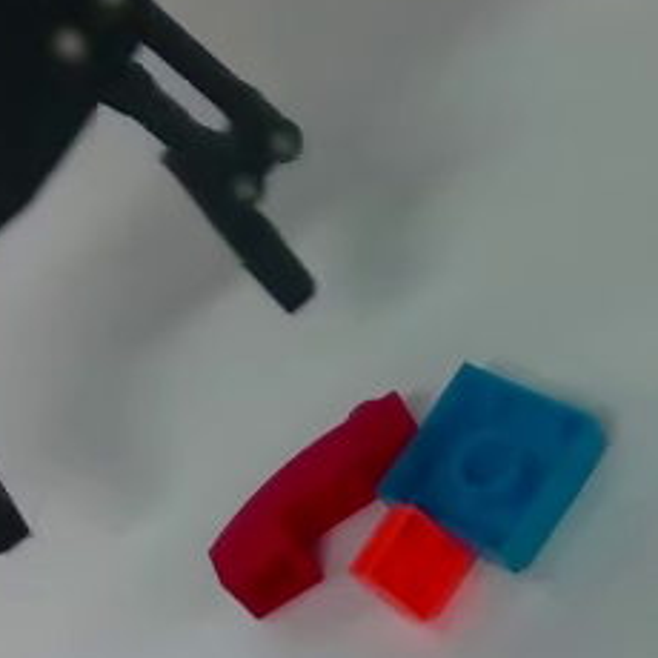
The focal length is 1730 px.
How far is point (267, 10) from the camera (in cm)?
42.4
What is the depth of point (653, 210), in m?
0.353
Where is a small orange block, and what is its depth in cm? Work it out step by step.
Pixel: (416, 562)
Edges: (372, 535), (456, 591)
Size in pixels = √((456 − 372)² + (591 − 535)²) = 101 px
Physical size ≈ 1.9 cm
Distance from the camera = focal length × physical size / size in pixels = 1730 × 1.9 / 101 = 32.5 cm
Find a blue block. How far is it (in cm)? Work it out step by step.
Pixel: (499, 462)
Edges: (426, 420), (571, 505)
Size in pixels = √((571 − 426)² + (505 − 420)²) = 168 px
Physical size ≈ 3.4 cm
Distance from the camera = focal length × physical size / size in pixels = 1730 × 3.4 / 168 = 35.0 cm
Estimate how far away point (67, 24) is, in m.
0.252
